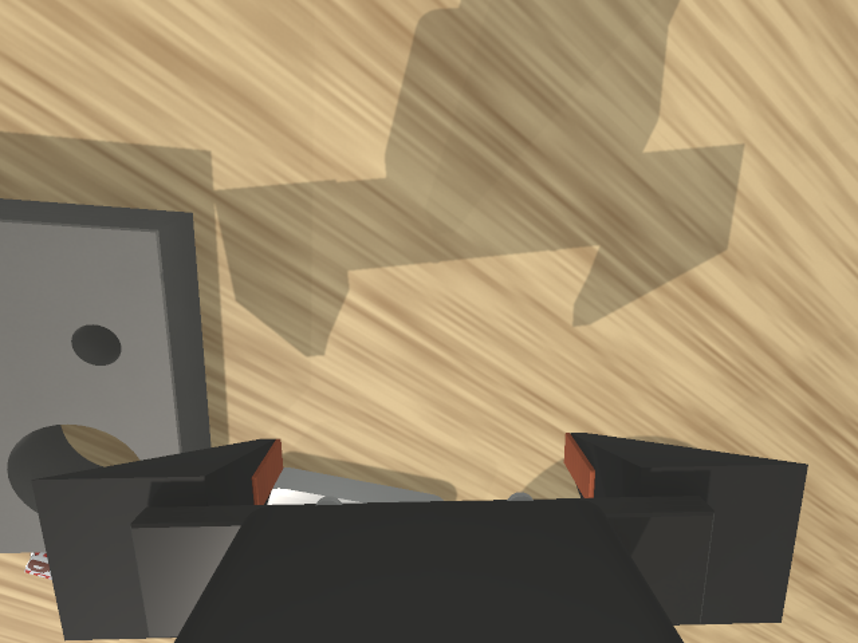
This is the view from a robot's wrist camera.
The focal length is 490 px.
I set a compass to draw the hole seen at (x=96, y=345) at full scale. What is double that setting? 1 cm
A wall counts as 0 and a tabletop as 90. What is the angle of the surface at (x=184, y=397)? 0°
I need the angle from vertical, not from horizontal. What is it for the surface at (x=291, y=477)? 0°
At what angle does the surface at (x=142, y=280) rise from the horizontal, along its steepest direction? 0°
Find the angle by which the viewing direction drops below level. 67°
